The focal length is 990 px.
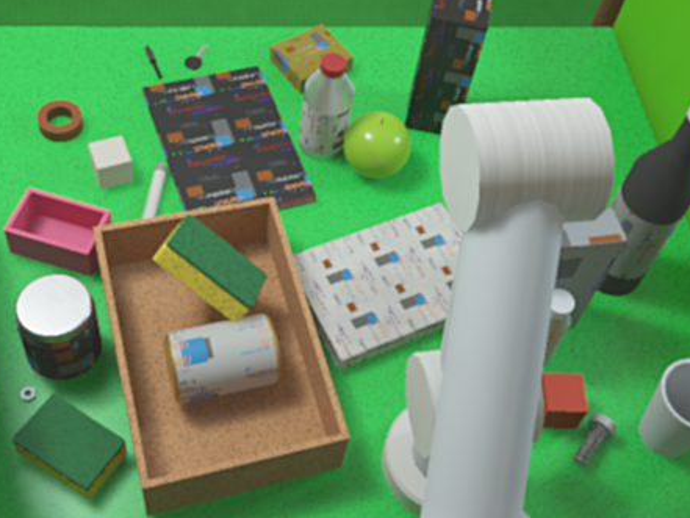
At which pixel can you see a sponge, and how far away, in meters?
(71, 446), 0.983 meters

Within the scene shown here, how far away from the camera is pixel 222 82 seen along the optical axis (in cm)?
130.0

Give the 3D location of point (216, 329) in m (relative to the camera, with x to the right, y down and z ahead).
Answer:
(-0.132, 0.072, 1.025)

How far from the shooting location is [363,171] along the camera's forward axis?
3.987 feet

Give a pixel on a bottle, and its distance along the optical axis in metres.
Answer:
(659, 196), 1.034 metres

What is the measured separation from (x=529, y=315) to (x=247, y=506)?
430mm

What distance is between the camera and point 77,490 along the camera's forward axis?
983 millimetres

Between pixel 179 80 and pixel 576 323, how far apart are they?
594 millimetres

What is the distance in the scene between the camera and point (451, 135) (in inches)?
29.06

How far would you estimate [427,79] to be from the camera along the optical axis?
1.22 metres

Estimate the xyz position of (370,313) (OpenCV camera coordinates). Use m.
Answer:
(0.028, 0.061, 1.113)

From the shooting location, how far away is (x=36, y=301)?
0.99 meters

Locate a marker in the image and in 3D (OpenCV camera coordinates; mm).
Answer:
(155, 191), at (-226, -81, 1185)

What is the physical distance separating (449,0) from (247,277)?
0.41 metres

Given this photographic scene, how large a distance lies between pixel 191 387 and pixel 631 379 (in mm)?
499

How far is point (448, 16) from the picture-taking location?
1142 mm

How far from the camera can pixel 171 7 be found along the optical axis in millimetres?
2569
